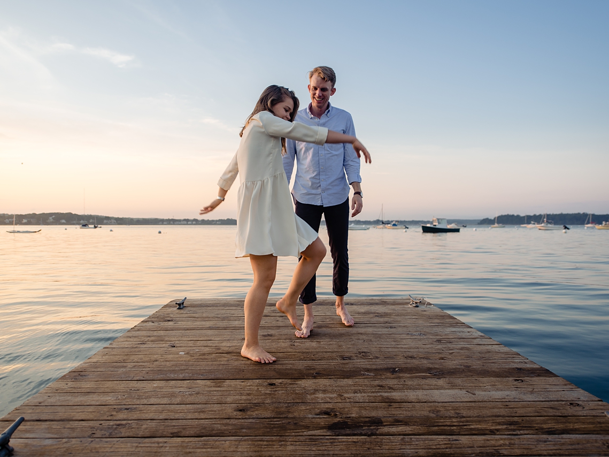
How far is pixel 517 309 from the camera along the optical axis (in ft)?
25.1

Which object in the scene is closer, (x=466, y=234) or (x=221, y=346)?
(x=221, y=346)

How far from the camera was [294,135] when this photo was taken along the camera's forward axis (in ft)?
8.23

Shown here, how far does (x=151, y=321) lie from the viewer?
13.2 feet

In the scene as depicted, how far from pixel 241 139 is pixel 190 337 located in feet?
6.44

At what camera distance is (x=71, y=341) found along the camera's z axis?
5.34 m

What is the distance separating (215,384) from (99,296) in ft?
26.0

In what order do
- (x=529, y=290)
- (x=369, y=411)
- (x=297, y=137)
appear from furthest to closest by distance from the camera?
(x=529, y=290) > (x=297, y=137) > (x=369, y=411)

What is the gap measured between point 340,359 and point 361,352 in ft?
0.90

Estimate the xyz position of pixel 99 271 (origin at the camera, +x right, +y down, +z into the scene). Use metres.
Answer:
(-7.98, 1.65, 13.71)

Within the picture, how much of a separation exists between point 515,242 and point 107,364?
135 ft

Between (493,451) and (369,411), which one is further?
(369,411)

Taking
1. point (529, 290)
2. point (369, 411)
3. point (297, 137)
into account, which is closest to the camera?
point (369, 411)

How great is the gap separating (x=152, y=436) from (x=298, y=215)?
243cm

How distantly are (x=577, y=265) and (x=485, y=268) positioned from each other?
4671 mm

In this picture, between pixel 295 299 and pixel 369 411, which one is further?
pixel 295 299

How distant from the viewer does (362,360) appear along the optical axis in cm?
285

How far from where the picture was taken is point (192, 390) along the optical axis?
89.4 inches

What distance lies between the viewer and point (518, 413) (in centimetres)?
205

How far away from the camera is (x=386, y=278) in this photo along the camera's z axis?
12.2 metres

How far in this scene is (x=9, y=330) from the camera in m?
5.86

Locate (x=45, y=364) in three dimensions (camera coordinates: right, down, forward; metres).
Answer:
(-3.28, 1.72, 4.45)

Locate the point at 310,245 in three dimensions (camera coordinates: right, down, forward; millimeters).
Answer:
(51, 142, 3059)
